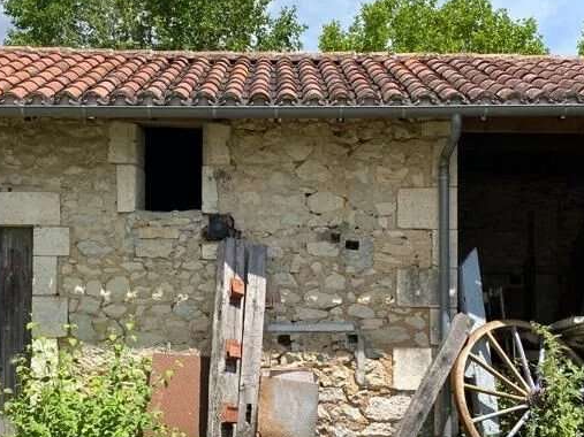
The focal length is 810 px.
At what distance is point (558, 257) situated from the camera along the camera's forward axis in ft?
34.3

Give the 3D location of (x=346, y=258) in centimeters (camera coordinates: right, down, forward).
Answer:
(43, 32, 639)

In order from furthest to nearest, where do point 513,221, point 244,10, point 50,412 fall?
1. point 244,10
2. point 513,221
3. point 50,412

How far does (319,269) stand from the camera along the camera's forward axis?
6.39 metres

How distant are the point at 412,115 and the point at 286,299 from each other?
5.63 ft

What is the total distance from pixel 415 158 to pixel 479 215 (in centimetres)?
444

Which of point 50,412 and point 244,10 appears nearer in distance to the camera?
point 50,412

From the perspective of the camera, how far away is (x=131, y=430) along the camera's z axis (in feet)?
18.6

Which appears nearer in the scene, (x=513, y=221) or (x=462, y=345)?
(x=462, y=345)

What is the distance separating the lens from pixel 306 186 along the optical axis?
6434 mm

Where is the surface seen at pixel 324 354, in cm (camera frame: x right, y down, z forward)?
(25, 108, 633)

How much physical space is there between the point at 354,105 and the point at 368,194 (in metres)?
0.77

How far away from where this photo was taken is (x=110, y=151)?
6.42 meters

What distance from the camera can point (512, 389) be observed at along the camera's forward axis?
626cm

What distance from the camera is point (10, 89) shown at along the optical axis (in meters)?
6.27

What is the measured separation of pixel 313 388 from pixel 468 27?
20.0 meters

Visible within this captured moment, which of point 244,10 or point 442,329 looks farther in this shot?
point 244,10

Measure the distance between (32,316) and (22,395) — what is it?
2.08ft

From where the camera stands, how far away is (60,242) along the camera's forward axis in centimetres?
637

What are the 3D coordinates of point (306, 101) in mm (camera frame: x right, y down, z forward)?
(109, -861, 6059)

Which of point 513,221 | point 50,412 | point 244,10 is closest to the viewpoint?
point 50,412

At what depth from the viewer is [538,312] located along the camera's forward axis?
1030 cm

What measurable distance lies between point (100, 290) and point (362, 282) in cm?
206
